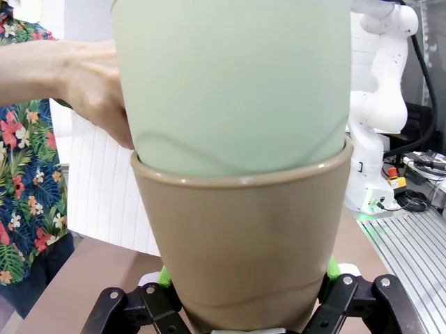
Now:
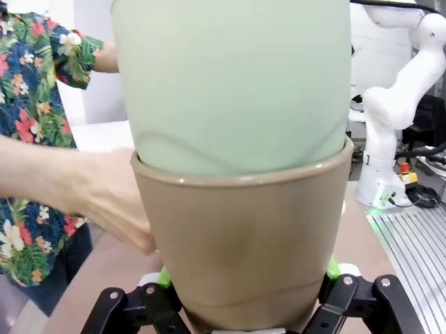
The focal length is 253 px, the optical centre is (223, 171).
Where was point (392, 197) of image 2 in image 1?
[381, 202]
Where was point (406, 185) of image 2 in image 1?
[395, 189]
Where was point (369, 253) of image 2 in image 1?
[359, 254]
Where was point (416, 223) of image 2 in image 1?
[406, 226]
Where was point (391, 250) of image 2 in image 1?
[383, 254]
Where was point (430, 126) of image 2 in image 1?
[417, 135]
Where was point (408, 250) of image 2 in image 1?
[399, 253]
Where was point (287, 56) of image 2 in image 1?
out of view
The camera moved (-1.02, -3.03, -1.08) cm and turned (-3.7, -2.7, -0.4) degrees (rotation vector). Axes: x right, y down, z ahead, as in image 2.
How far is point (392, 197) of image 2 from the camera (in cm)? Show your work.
In image 1: (381, 202)
Lens distortion: too large to triangulate
Depth by eye ≈ 75.9 cm
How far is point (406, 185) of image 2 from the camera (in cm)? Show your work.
In image 1: (395, 189)
Lens distortion: too large to triangulate
Depth by eye ≈ 82.1 cm
